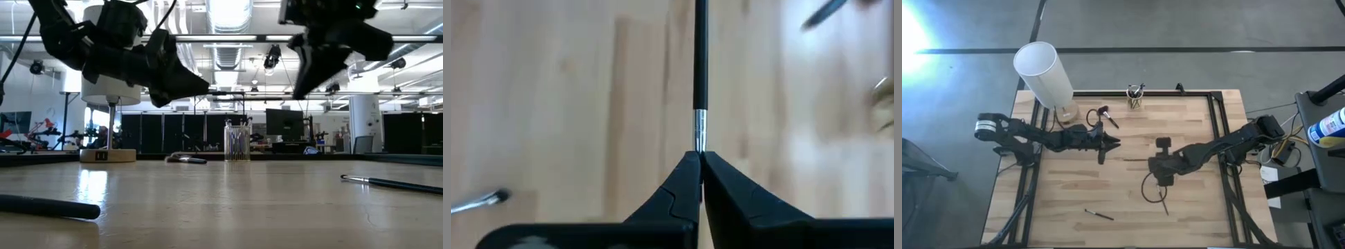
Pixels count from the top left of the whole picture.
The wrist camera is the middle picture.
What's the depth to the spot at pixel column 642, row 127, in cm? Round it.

I'd say 22 centimetres.

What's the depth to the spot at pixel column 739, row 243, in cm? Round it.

I'd say 6 centimetres.

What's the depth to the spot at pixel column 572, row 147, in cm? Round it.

I'd say 20 centimetres.

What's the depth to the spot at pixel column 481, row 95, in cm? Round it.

I'd say 18 centimetres.

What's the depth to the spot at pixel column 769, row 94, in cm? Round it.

I'd say 27 centimetres.

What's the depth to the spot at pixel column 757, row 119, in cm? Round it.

I'd say 26 centimetres.

